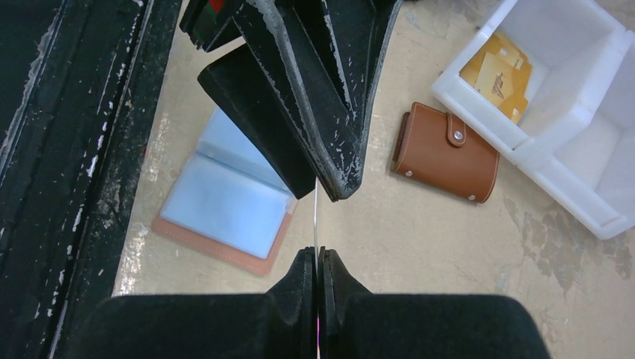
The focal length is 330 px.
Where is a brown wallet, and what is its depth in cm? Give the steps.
Pixel: (444, 156)
Endpoints: (399, 133), (496, 170)
Span in the image = sqrt((496 - 399)^2 + (170 - 133)^2) = 104 px
Actual span ≈ 10.7 cm
Depth = focal length * actual span / span in the image = 330 * 10.7 / 104 = 34.0 cm
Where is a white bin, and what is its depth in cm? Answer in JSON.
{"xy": [565, 33], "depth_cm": 36.5}
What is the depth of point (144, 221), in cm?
27.4
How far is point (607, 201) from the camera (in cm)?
34.8
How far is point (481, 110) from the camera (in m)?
0.321
